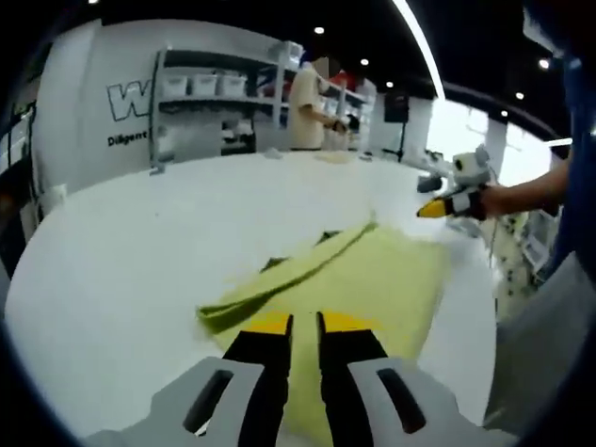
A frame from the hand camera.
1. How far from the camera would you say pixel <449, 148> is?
Roughly 358.0cm
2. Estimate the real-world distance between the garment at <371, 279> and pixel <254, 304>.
Roughly 15.1cm
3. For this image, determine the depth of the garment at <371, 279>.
Roughly 24.5cm
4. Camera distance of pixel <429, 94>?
Roughly 349.2cm
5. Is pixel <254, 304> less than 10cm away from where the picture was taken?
No
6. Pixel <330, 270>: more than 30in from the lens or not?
No
